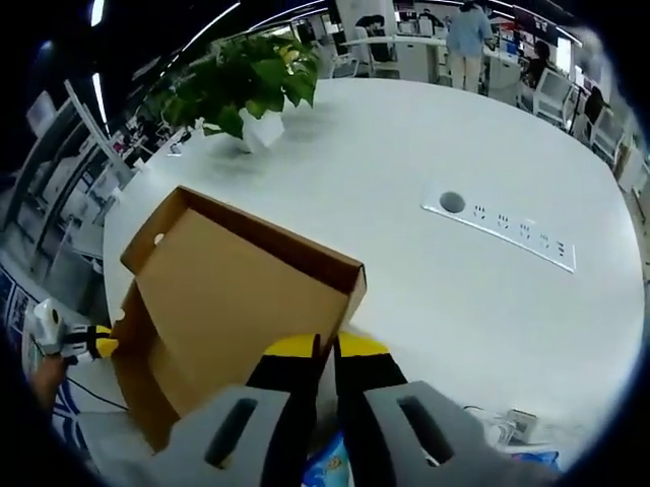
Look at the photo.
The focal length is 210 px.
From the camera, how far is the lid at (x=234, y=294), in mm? Close to 177mm.
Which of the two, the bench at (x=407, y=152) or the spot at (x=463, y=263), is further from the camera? That would be the bench at (x=407, y=152).
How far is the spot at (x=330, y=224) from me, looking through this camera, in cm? The depth is 30.4cm.
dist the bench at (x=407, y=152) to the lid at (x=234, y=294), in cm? It's about 36.0cm.
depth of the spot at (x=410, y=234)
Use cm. The camera is 26.4cm from the spot at (x=410, y=234).
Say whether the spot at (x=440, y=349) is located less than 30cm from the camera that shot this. yes
